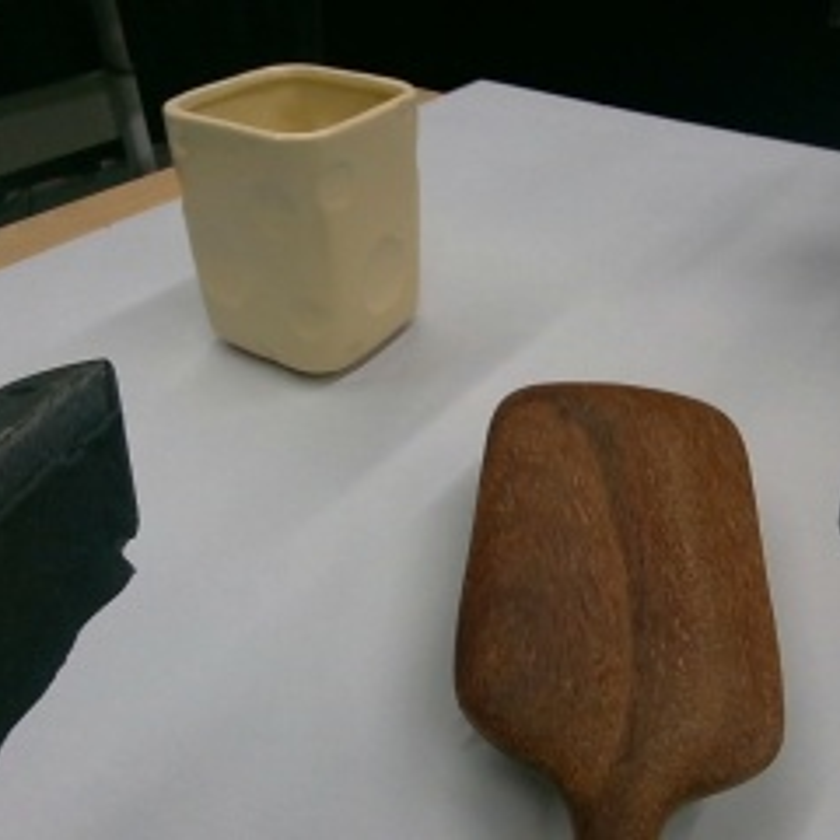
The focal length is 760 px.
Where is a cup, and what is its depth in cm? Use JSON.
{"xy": [292, 197], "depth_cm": 27.9}
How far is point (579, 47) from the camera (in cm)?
85.6
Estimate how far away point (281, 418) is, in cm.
31.4
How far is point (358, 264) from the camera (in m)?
0.307
